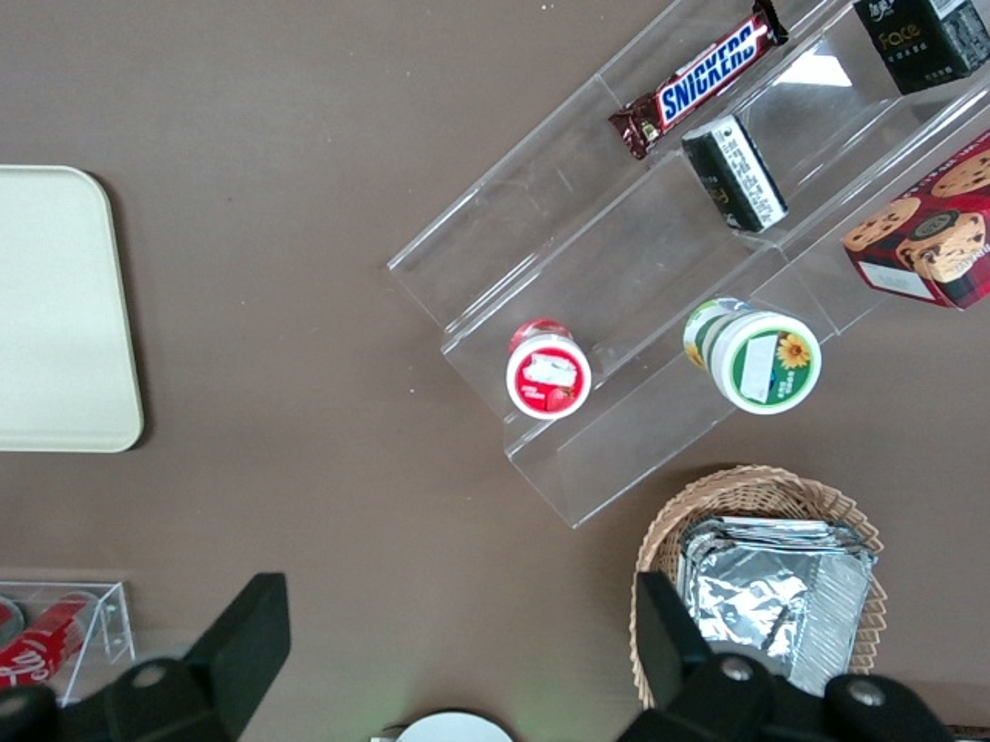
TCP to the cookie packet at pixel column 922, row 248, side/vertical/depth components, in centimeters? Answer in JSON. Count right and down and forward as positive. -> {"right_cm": 22.9, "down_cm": -9.8, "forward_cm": 16.9}
